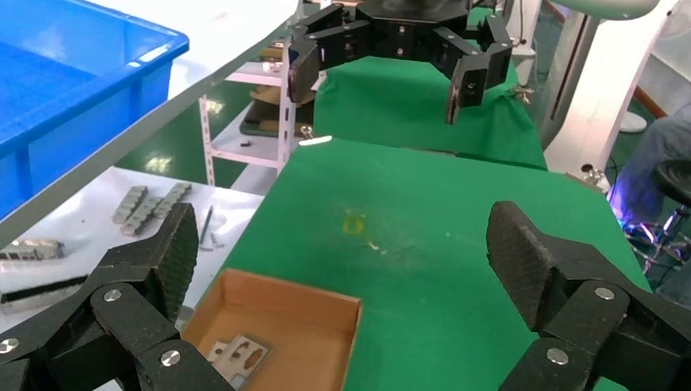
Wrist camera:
pixel (220, 148) depth from viewpoint	1.866 metres.
box visible	Yes.
